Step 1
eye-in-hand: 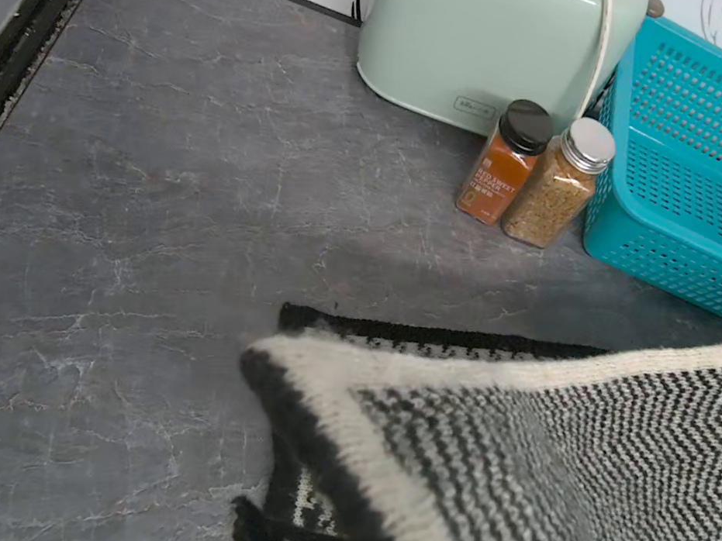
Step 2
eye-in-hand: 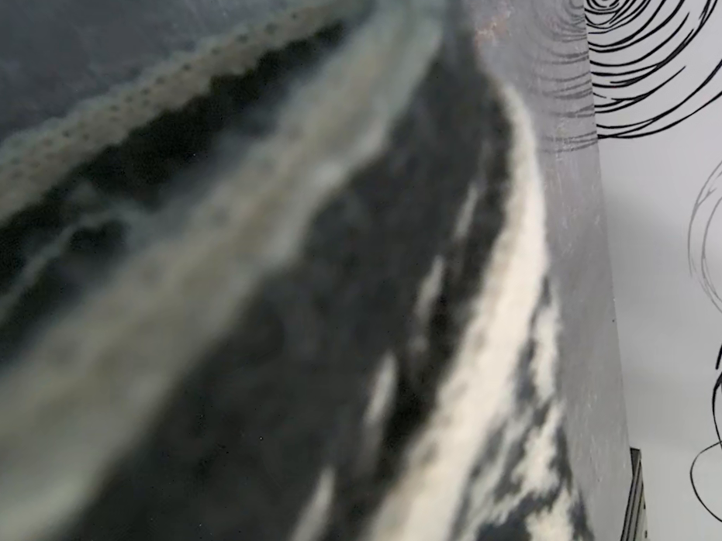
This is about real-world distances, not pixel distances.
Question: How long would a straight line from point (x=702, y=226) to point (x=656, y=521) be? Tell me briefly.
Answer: The distance is about 374 mm.

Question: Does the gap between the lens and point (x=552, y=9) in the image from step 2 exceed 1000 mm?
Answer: no

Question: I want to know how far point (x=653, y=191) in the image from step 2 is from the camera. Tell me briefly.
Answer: 557 mm from the camera.

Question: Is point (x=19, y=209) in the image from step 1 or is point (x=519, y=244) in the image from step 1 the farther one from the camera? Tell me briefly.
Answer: That would be point (x=519, y=244) in the image from step 1.

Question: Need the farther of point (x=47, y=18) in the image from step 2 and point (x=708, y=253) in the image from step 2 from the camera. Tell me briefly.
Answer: Probably point (x=708, y=253) in the image from step 2.

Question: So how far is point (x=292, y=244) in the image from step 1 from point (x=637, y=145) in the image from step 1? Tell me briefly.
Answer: Approximately 414 mm.

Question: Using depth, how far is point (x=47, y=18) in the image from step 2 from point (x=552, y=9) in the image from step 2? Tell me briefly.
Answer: About 383 mm, straight-line.

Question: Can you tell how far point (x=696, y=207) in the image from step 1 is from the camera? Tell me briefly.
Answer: I'd say 548 mm.

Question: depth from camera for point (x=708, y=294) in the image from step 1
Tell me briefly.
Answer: Estimated at 459 mm.

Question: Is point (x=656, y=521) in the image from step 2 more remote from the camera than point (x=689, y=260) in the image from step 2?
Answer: yes

